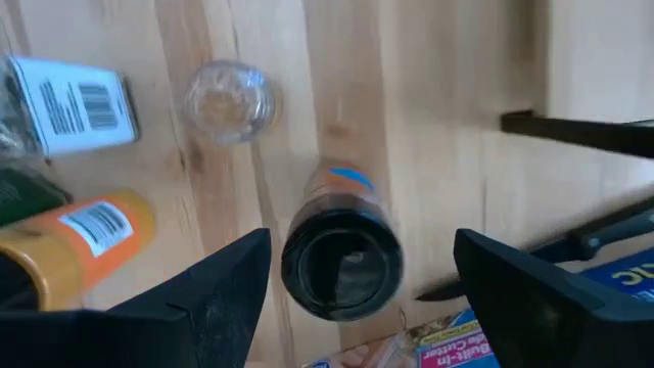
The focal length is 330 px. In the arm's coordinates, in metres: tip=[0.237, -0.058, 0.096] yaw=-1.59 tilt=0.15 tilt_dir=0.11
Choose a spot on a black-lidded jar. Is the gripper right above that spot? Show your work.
Black-lidded jar: pixel (341, 257)
Spot straight below the gripper: (364, 236)
Offset right in the picture: about -0.007 m
Offset up in the picture: about -0.007 m
Picture right, in the arm's axes = (cos(yaw), sin(yaw)) = (cos(-1.59), sin(-1.59)) = (-0.019, -1.000)
Picture up, in the arm's axes = (-sin(yaw), cos(yaw)) = (1.000, -0.019)
Move = offset right * picture right + offset up * picture up = -0.007 * (-0.019, -1.000) + (-0.007) * (1.000, -0.019) = (-0.007, 0.007) m
New position = tip + move = (0.237, -0.058) + (-0.007, 0.007) = (0.230, -0.051) m
Length of the move = sqrt((-0.007)^2 + 0.007^2) = 0.010 m
Lined up (within 0.02 m)? 0.010 < 0.02, so yes
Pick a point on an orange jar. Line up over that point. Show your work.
Orange jar: pixel (64, 248)
Spot straight below the gripper: (364, 236)
Offset right in the picture: about -0.137 m
Offset up in the picture: about -0.021 m
Picture right, in the arm's axes = (cos(yaw), sin(yaw)) = (cos(-1.59), sin(-1.59)) = (-0.019, -1.000)
Picture up, in the arm's axes = (-sin(yaw), cos(yaw)) = (1.000, -0.019)
Move = offset right * picture right + offset up * picture up = -0.137 * (-0.019, -1.000) + (-0.021) * (1.000, -0.019) = (-0.018, 0.137) m
New position = tip + move = (0.237, -0.058) + (-0.018, 0.137) = (0.219, 0.079) m
Length of the move = sqrt((-0.018)^2 + 0.137^2) = 0.138 m
Lined up before moving (within 0.02 m)? 0.138 >= 0.02, so no
